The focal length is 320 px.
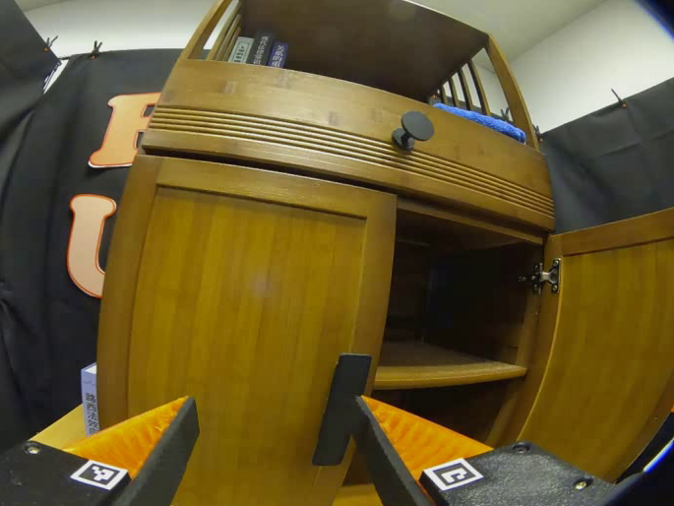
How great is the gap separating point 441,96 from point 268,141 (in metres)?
0.72

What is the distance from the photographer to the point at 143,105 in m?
0.73

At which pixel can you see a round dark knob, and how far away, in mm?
[413, 127], 309 mm

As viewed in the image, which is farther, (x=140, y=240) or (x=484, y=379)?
(x=484, y=379)

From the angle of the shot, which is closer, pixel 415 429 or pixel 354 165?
pixel 415 429

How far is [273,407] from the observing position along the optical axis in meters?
0.27

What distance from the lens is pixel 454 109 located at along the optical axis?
0.43 meters

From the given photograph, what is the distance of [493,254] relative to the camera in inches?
21.01

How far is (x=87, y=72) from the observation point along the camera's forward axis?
0.70m

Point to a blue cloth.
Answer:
[481, 120]

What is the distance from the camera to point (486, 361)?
44.6 centimetres

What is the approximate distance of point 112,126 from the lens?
27.58 inches

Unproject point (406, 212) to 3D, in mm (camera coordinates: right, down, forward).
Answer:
(83, -53, 362)

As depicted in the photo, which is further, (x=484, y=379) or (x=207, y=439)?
(x=484, y=379)

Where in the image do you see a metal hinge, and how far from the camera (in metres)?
(544, 277), 0.392 metres

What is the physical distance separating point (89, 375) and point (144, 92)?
93.9cm

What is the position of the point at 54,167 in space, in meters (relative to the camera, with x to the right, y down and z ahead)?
(-0.849, -0.303, 0.642)

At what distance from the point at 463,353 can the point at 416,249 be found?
282mm

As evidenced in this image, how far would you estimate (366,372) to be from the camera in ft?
0.89

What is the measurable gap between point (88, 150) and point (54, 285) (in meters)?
0.48
